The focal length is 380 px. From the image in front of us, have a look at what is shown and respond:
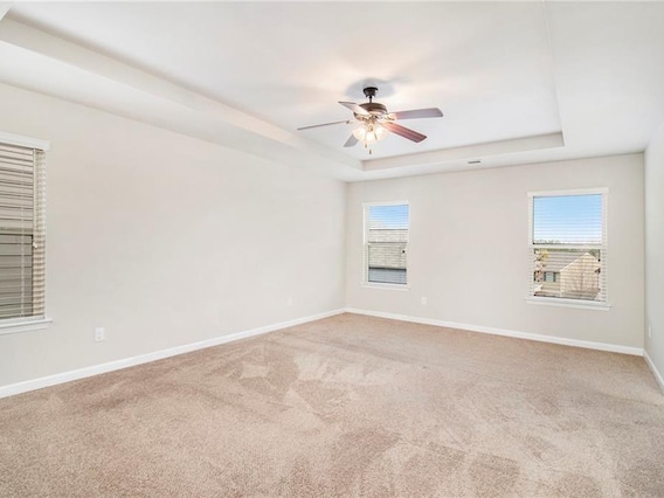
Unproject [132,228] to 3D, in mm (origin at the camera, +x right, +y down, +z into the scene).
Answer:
(-2086, -214, 3864)

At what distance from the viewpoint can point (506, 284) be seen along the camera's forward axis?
5.67m

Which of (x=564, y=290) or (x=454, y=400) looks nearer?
(x=454, y=400)

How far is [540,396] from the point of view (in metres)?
3.32

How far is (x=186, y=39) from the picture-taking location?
2.62 m

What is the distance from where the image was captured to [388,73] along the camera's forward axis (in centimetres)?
312

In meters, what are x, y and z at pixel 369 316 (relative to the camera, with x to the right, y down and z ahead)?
(0.68, 1.21, 6.85)

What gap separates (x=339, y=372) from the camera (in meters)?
3.82

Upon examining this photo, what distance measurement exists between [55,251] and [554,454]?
13.6 feet

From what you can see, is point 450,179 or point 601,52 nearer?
point 601,52

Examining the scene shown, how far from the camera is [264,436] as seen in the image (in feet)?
8.18

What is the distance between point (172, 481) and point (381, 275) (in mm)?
5287

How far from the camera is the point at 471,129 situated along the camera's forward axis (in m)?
4.55

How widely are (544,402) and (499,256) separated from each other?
2.88 metres

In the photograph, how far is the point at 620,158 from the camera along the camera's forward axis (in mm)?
4921

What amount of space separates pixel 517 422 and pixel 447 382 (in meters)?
0.84

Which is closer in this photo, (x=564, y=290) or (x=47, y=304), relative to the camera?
(x=47, y=304)

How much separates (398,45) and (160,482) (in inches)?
122

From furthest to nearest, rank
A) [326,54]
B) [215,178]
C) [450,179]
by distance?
[450,179] → [215,178] → [326,54]

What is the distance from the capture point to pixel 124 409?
2828 mm

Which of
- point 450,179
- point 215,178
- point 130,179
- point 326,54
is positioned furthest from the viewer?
point 450,179

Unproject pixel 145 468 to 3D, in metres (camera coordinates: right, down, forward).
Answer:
(-1.06, 1.24, 2.10)

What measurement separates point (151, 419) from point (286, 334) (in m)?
2.72
